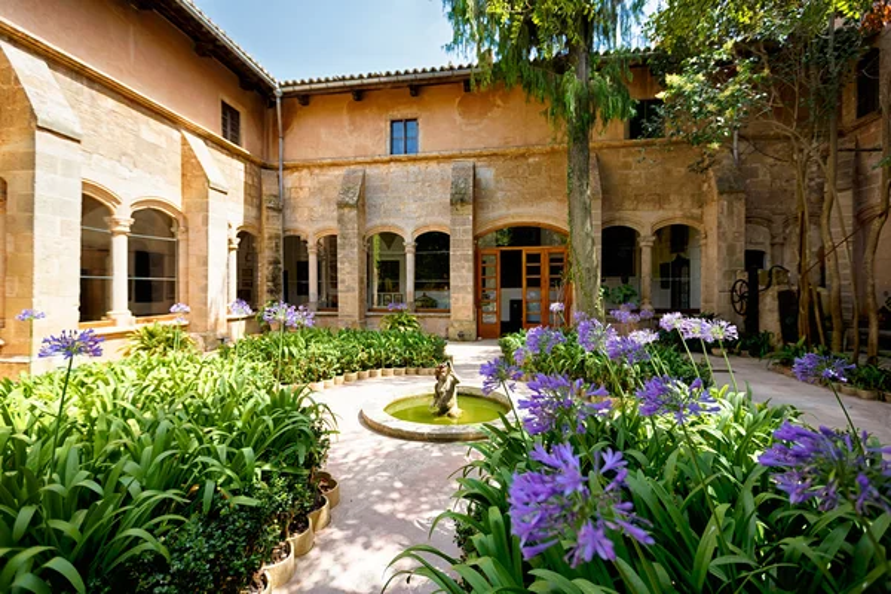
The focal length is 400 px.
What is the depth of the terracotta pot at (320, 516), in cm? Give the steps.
Edge pixels: (325, 496), (314, 531)
True size ≈ 23.9 cm
Size in the image = √((325 − 314)² + (531 − 496)²) = 37 px
Distance = focal length × true size ÷ size in the image = 400 × 23.9 ÷ 37 = 258.4 cm
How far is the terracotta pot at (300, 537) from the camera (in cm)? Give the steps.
Edge pixels: (306, 518), (306, 554)
True size ≈ 21.0 cm
Size in the image = 554 − 518 = 36 px
Distance = focal length × true size ÷ size in the image = 400 × 21.0 ÷ 36 = 233.3 cm
